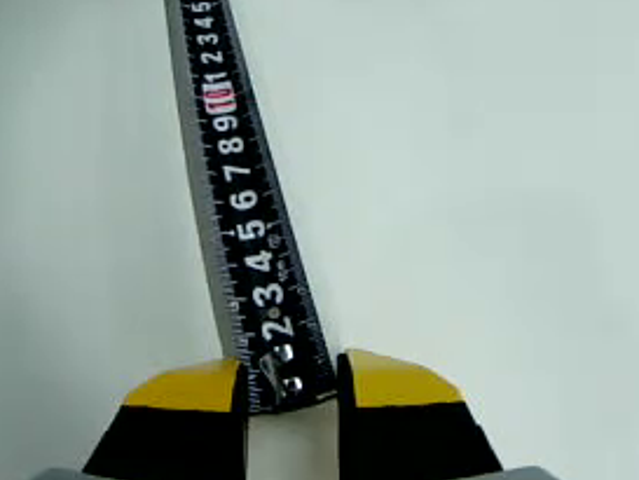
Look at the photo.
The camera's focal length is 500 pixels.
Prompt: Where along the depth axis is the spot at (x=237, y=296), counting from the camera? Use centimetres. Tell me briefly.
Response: The camera sees the spot at (x=237, y=296) at a depth of 13.1 centimetres.

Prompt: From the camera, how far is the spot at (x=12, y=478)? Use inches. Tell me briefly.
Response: The spot at (x=12, y=478) appears at a camera distance of 4.6 inches.

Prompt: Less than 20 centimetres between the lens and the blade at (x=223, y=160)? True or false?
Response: true

